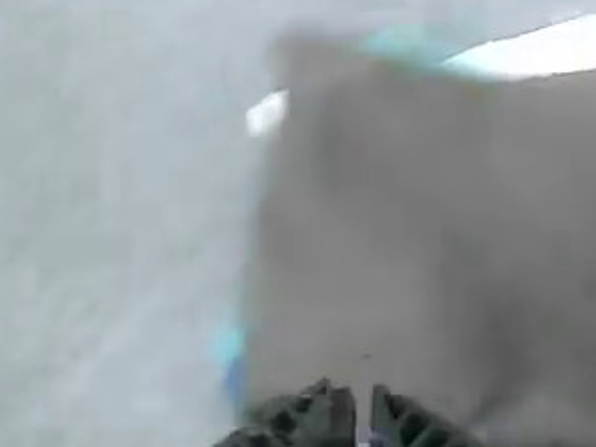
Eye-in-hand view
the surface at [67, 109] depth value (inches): 15.2
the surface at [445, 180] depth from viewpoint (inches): 14.0
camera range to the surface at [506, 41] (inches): 15.3
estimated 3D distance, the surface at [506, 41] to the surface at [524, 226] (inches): 3.5
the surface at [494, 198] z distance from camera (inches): 13.9
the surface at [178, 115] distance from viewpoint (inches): 15.1
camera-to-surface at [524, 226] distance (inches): 13.7
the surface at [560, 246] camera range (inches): 13.5
